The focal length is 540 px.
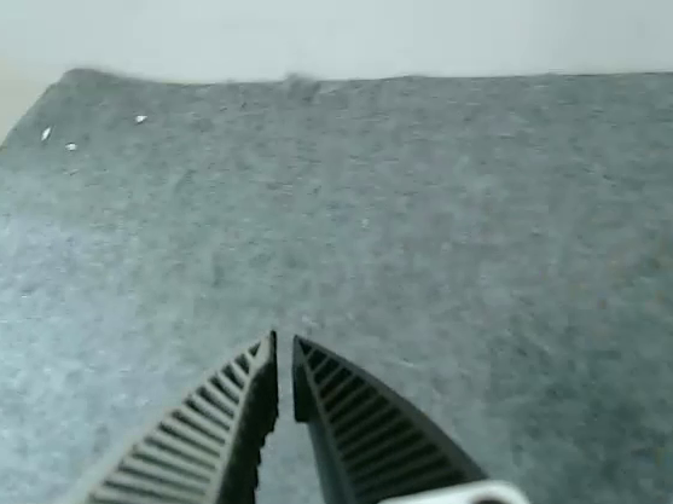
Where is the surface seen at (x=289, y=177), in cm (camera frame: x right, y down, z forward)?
(-3.4, -5.3, 38.8)

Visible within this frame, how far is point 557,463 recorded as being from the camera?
26.4cm

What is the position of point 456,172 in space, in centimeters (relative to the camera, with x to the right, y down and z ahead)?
(8.0, -5.3, 36.4)

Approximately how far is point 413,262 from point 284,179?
0.12 m

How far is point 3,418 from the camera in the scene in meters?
0.34

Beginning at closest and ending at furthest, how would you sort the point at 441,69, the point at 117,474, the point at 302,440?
the point at 117,474 → the point at 302,440 → the point at 441,69

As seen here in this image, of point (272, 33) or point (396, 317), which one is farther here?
point (272, 33)

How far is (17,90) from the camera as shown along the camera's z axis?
0.55 metres

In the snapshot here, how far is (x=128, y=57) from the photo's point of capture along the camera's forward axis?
489mm

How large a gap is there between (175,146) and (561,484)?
0.35m

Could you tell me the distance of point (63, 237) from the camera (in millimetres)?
402

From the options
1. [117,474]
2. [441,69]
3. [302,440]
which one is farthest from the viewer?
[441,69]

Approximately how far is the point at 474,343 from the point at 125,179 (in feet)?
0.94

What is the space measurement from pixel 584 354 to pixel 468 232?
0.315 ft

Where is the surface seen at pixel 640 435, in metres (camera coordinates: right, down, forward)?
(0.147, 0.088, 0.263)

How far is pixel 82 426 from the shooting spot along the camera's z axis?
325 millimetres

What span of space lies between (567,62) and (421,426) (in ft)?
1.28

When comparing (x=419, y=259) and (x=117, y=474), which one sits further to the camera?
(x=419, y=259)

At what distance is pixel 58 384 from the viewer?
0.34 m

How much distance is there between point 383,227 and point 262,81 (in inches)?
7.74

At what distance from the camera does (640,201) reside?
332 mm

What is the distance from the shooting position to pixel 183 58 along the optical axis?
483mm

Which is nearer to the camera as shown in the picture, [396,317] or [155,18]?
[396,317]
